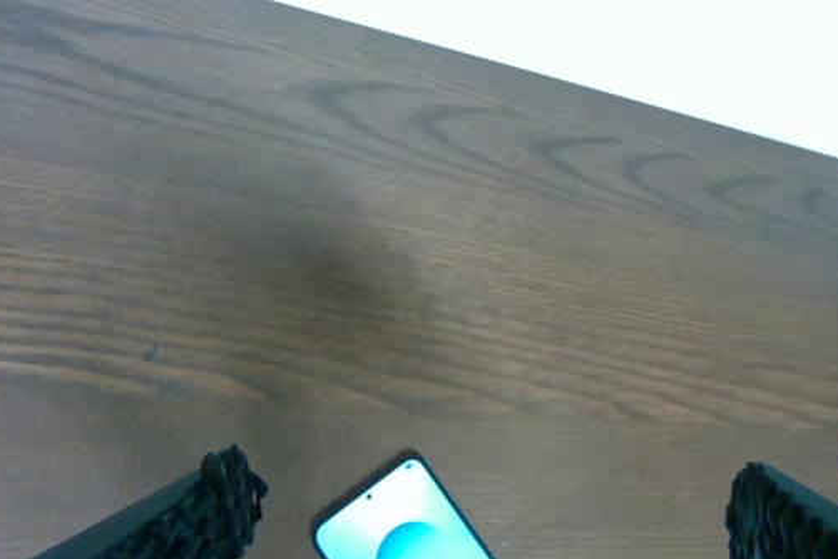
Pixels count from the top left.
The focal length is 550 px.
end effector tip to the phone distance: 23.9 centimeters
